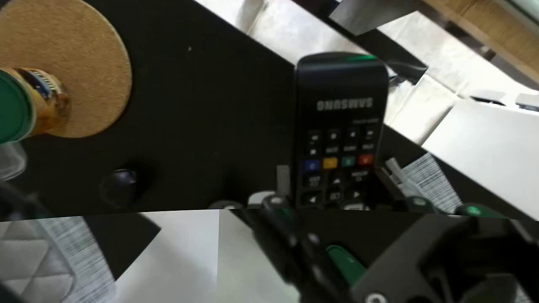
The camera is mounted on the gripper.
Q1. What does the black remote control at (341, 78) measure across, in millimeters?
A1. 40 mm

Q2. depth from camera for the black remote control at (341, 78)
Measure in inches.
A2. The depth is 5.1 in.

